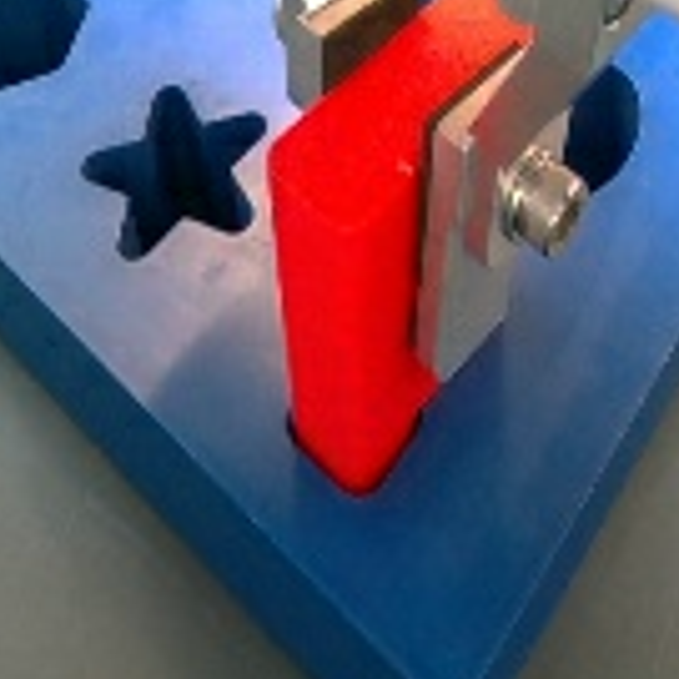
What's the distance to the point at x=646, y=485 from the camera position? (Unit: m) 0.21m
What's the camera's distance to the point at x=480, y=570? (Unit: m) 0.15m
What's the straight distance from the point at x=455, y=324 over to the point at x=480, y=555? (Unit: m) 0.04m
